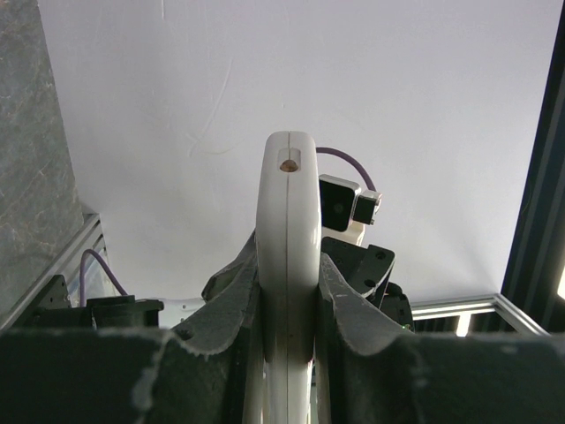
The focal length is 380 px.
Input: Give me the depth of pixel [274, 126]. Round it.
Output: approximately 0.73 metres
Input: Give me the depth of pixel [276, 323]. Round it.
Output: approximately 0.11 metres
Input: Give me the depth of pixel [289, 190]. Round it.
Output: approximately 0.10 metres
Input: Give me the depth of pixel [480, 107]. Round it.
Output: approximately 0.77 metres
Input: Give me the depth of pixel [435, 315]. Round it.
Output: approximately 0.93 metres
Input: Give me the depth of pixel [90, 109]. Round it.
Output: approximately 0.67 metres
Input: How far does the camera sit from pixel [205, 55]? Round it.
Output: approximately 0.67 metres
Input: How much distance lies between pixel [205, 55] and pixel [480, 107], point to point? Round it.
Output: approximately 0.56 metres
